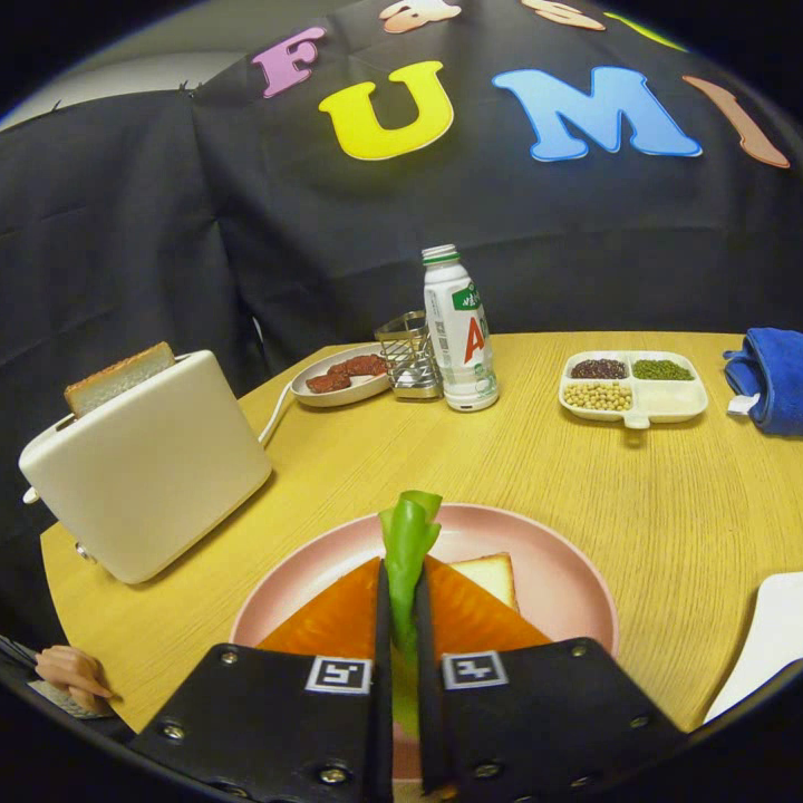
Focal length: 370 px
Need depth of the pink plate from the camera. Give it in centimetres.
6.9 centimeters

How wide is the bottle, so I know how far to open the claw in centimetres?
2.5 centimeters

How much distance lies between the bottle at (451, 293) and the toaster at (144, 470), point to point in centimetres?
14.5 centimeters

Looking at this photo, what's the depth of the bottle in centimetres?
14.4 centimeters

